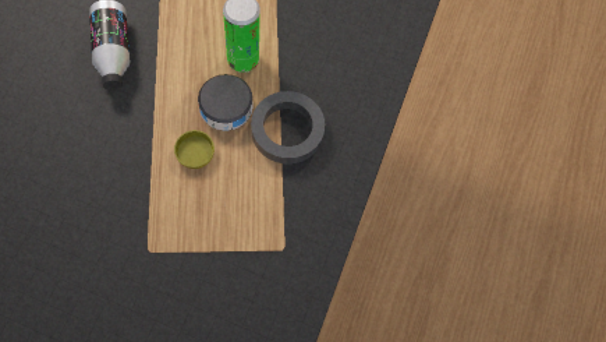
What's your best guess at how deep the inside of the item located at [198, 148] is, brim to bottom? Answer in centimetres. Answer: 1.3cm
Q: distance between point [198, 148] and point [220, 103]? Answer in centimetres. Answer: 7.7cm
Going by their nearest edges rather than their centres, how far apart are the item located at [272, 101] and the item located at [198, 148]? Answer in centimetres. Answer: 6.1cm
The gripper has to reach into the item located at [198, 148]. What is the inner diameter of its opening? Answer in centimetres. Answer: 5.7cm
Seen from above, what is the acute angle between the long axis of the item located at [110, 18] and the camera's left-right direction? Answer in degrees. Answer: 80 deg
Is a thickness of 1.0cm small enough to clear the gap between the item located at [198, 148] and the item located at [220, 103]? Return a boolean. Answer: true
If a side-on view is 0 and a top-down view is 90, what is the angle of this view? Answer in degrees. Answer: 68 deg
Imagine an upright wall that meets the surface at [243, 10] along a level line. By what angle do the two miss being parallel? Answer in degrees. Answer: 90 deg
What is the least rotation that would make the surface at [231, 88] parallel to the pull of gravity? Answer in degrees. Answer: 90 deg
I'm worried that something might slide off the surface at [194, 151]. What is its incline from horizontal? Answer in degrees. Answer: 0 deg
